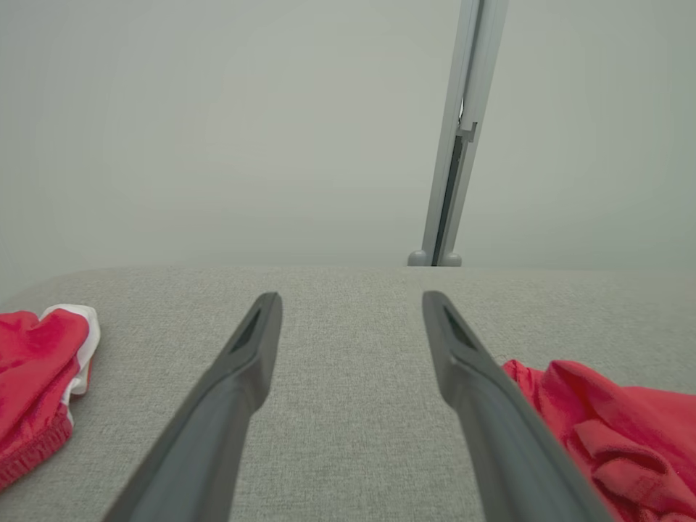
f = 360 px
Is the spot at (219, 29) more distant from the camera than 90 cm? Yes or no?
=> No.
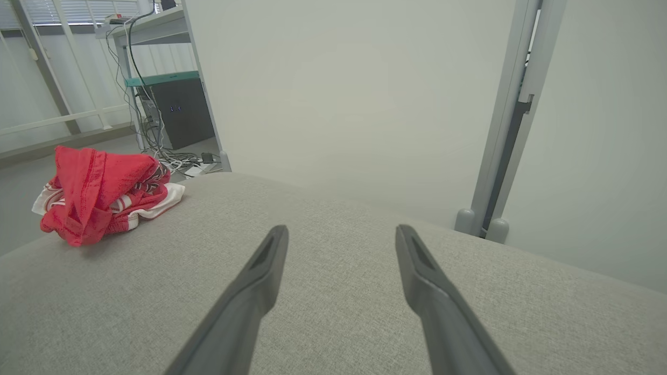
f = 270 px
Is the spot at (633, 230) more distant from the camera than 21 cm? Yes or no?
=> Yes.
